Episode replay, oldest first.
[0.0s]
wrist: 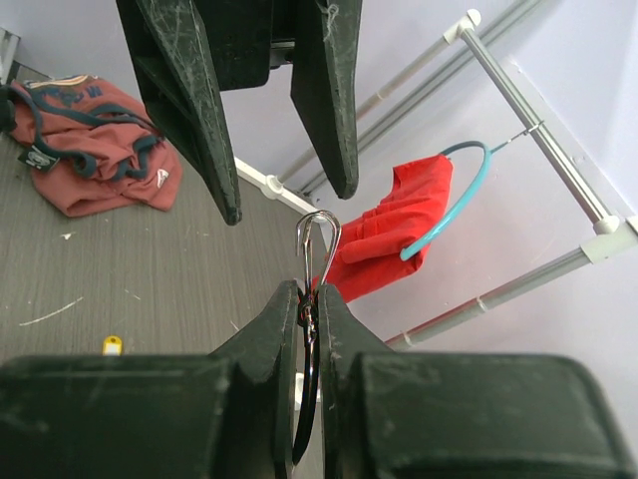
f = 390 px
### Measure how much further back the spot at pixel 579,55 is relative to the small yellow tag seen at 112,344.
23.2 centimeters

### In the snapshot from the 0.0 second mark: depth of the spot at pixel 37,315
46.7 centimeters

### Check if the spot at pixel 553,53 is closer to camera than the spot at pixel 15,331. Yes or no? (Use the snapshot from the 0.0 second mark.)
no

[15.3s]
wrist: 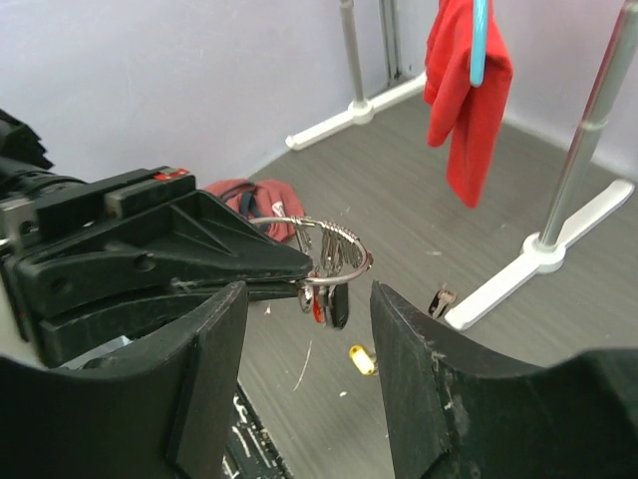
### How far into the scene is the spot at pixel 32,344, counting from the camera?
16.5 centimeters

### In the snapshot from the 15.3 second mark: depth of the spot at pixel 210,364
9.6 centimeters

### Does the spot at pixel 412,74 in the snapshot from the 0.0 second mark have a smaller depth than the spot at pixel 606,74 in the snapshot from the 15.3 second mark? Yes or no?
no

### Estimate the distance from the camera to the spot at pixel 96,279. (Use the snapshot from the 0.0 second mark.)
54.3 centimeters

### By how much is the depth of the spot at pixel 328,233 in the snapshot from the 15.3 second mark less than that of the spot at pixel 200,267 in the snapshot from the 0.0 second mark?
42.4 centimeters

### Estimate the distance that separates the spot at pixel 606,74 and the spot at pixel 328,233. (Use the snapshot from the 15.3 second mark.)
30.3 centimeters

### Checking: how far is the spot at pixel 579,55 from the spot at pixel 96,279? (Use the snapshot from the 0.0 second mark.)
93.1 centimeters

